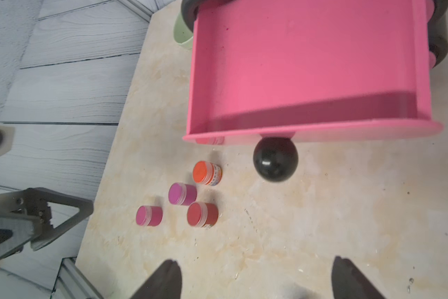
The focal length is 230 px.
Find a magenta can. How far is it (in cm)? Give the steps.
Position in the image: (181, 191)
Endpoints: (168, 192), (196, 195)
Size in pixels = √((196 − 168)² + (195 − 192)²) = 28 px
Physical size ≈ 4.5 cm
Depth = focal length × physical size ÷ size in pixels = 230 × 4.5 ÷ 28 = 37.0 cm
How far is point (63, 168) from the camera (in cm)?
62.2
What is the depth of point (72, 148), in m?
0.634
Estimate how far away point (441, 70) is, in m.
0.222
